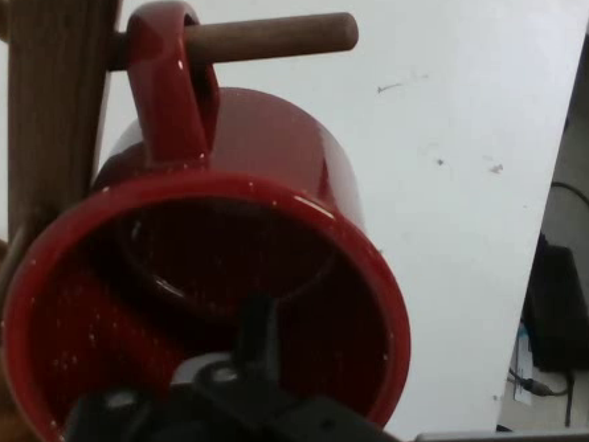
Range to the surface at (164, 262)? The surface at (164, 262) sits 237mm from the camera.
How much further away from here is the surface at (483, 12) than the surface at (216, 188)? Subtracting the depth of the surface at (216, 188) from that of the surface at (483, 12) gives 462mm.
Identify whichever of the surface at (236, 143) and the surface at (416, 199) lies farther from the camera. Between the surface at (236, 143) and the surface at (416, 199), the one lying at greater depth is the surface at (416, 199).
